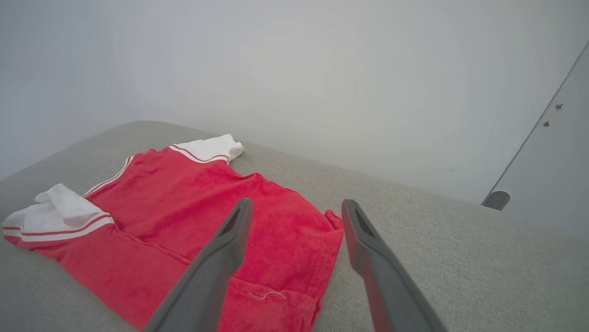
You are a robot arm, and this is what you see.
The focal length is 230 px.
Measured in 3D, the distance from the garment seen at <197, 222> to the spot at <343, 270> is 20.0 centimeters.
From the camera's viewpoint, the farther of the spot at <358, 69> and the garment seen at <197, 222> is the spot at <358, 69>.
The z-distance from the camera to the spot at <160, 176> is 38.9 centimeters.
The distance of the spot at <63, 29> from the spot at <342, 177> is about 112.7 centimeters.
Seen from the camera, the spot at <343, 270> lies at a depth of 25.9 centimeters.
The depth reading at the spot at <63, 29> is 78.1 centimeters.
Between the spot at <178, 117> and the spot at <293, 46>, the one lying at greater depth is the spot at <178, 117>.
